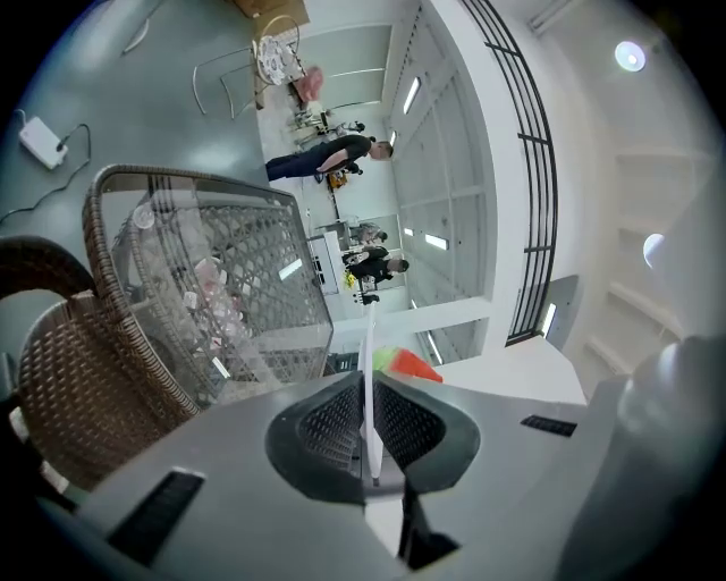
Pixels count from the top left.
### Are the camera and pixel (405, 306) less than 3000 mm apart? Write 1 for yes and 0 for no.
0

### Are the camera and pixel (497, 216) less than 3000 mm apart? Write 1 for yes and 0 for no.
1

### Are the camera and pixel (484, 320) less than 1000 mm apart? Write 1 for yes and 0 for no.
0

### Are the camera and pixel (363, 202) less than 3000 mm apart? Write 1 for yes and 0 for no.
0

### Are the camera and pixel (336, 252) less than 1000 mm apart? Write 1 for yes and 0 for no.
0

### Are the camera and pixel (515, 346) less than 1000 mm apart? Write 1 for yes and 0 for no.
0

